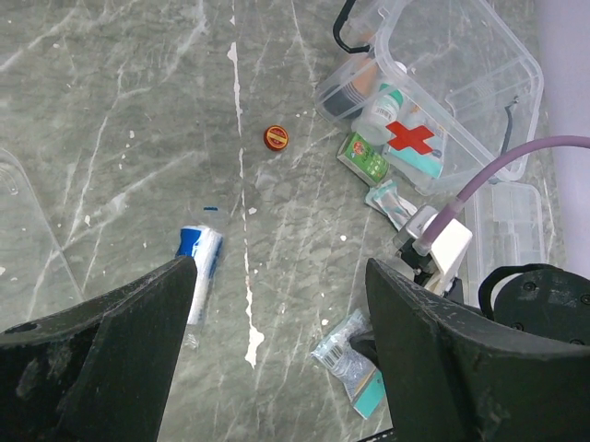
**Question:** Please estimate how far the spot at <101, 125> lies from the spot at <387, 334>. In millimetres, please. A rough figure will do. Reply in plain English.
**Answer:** approx 295 mm

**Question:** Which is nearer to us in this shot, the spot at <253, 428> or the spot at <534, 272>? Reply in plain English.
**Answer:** The spot at <534, 272> is the nearer one.

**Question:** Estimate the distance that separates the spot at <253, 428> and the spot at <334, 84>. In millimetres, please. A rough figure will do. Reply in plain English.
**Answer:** Estimated: 350 mm.

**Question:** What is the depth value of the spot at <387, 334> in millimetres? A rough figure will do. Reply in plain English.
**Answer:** 118 mm, roughly.

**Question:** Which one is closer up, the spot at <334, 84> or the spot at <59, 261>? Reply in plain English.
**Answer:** The nearer one is the spot at <59, 261>.

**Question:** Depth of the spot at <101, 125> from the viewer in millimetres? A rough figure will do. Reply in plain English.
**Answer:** The camera is 305 mm from the spot at <101, 125>.

